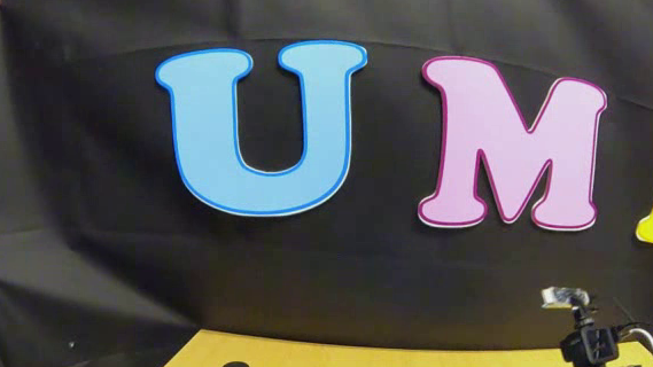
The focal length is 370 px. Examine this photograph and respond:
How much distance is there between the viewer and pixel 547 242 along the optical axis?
1.867ft

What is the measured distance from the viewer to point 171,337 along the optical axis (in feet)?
2.19

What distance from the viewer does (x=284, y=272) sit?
2.051 feet

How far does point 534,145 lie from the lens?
541 millimetres

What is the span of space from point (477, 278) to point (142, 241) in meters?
0.62

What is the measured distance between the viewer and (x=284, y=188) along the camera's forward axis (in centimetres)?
57.0

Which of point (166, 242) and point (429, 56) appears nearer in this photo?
point (429, 56)

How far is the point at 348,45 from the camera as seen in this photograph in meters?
0.52

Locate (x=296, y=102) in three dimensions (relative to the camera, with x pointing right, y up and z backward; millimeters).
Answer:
(-42, 140, -543)

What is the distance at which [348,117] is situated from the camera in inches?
21.30

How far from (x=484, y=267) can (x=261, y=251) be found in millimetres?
398

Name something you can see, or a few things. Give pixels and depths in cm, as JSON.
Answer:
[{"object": "black cloth wall", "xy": [236, 287], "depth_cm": 64.3}]

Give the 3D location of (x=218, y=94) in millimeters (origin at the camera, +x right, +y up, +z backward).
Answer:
(-160, 162, -539)

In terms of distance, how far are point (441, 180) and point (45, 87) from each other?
753 millimetres

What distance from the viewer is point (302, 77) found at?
52.9cm

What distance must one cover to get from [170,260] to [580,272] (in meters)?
0.80

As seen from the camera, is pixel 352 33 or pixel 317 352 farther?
pixel 317 352
